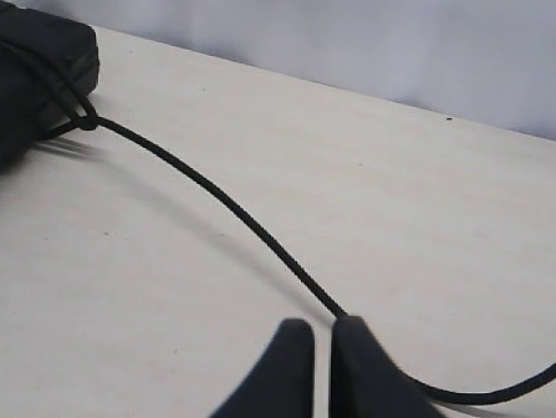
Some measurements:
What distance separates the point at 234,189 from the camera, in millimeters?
493mm
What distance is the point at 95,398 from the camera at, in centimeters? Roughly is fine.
31cm
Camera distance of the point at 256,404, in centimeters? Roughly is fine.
8cm
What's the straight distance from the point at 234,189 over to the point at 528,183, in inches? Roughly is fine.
12in
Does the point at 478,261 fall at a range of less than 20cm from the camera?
No
